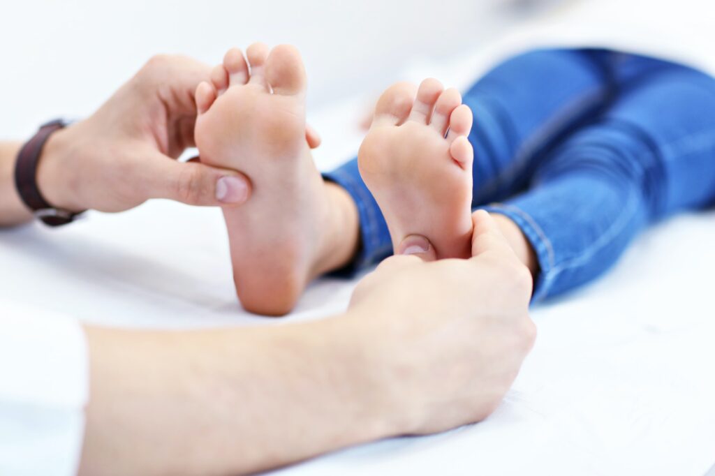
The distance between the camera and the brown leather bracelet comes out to 72.8 cm.
